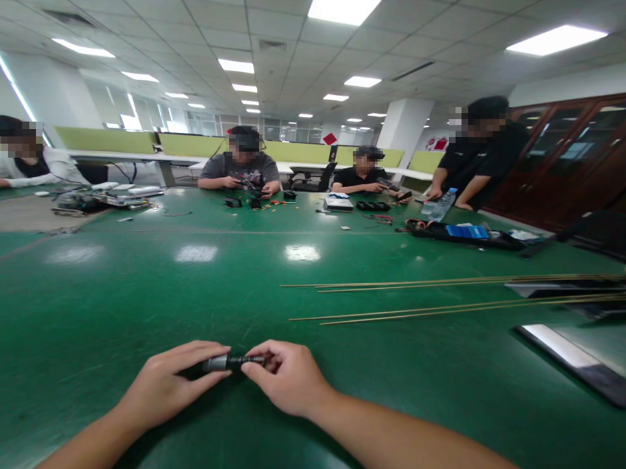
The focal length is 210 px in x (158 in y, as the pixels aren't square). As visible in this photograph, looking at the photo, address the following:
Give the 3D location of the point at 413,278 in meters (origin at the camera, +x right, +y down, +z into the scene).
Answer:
(0.290, 0.169, 0.630)

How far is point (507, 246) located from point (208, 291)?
1156 millimetres

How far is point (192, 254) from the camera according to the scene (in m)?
0.61

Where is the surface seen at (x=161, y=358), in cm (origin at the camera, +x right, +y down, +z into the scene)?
(-19.6, 21.2, 24.9)

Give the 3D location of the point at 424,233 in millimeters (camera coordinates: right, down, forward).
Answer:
(481, -6, 948)

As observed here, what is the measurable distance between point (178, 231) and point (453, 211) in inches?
65.89

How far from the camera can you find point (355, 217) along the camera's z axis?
43.04 inches

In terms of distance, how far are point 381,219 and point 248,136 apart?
1.22 meters

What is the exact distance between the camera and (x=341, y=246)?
2.498 ft

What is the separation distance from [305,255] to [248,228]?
32.1 centimetres

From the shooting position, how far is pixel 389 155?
12.943 ft

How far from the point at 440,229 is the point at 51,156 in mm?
2474

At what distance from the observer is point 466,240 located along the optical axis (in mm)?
934

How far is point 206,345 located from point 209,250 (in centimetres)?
42.6

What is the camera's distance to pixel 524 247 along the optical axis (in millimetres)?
937

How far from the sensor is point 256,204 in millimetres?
1125

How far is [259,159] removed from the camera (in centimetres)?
148.2

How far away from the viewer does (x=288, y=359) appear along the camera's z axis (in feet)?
0.92
